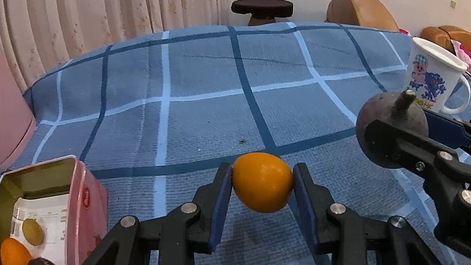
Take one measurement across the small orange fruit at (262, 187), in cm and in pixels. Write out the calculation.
True size ≈ 3.5 cm
Edge pixels: (262, 152), (262, 213)
Apparent size = 213 - 152 = 61 px
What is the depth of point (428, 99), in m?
0.22
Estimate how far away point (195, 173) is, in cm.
16.8
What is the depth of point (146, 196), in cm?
14.5
